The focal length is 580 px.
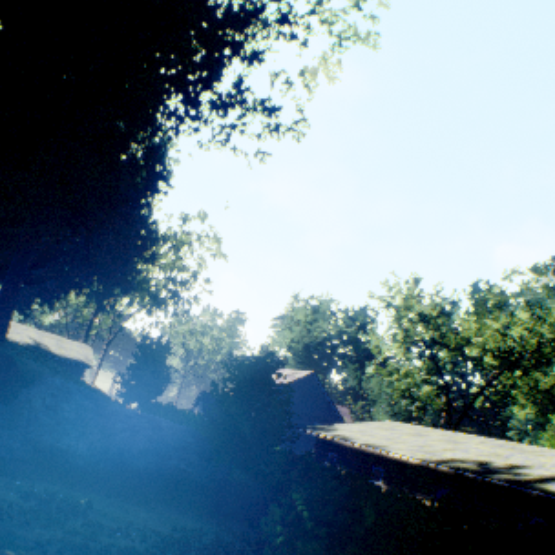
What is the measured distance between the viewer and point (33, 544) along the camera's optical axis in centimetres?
840

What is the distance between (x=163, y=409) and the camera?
37864mm

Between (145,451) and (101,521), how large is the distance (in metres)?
5.91

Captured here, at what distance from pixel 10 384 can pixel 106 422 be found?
3255mm

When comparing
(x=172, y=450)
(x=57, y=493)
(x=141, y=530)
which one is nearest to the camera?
(x=141, y=530)

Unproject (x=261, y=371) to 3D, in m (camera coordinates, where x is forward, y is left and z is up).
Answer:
(17.82, 0.52, -2.92)

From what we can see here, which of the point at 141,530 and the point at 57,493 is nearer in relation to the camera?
the point at 141,530

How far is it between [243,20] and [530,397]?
72567mm

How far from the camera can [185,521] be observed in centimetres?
1416

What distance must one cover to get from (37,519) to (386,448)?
73.9 ft

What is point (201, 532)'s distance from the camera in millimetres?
13493

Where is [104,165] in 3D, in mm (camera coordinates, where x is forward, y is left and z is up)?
(32867, 9764, 6188)

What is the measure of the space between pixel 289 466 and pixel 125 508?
7.03 metres

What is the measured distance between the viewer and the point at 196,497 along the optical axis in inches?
684

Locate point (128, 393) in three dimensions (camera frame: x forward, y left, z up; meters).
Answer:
(41.39, 11.02, -8.57)

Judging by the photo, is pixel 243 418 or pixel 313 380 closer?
pixel 243 418

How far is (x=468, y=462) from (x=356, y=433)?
9962mm

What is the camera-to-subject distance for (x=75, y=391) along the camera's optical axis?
1748cm

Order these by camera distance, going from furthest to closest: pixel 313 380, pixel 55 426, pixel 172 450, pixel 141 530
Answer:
pixel 313 380 > pixel 172 450 > pixel 55 426 > pixel 141 530

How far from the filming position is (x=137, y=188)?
41447mm

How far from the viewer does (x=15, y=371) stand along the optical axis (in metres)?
17.2

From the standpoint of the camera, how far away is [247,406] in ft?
54.3
